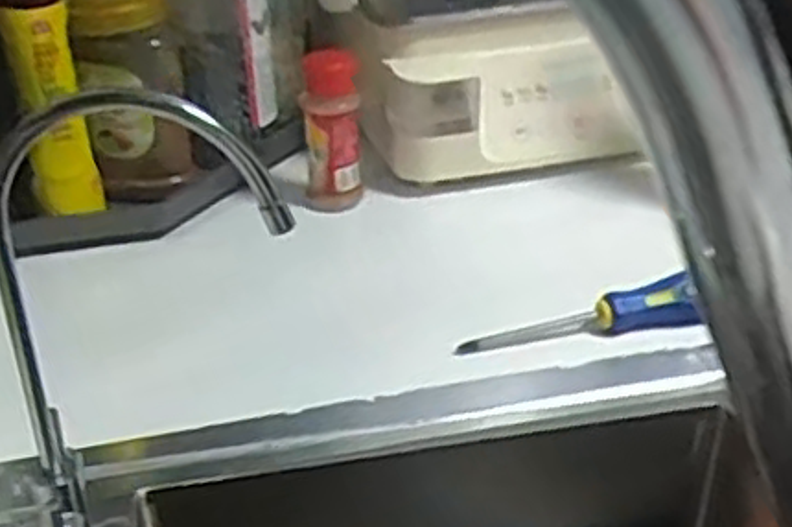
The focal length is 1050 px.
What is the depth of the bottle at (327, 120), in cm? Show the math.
Endpoints: (327, 47), (333, 211)
Physical size ≈ 13.6 cm
Size in pixels = sqrt((333 - 327)^2 + (211 - 47)^2) = 164 px
Distance from the camera = focal length * physical size / size in pixels = 1050 * 13.6 / 164 = 87.1 cm
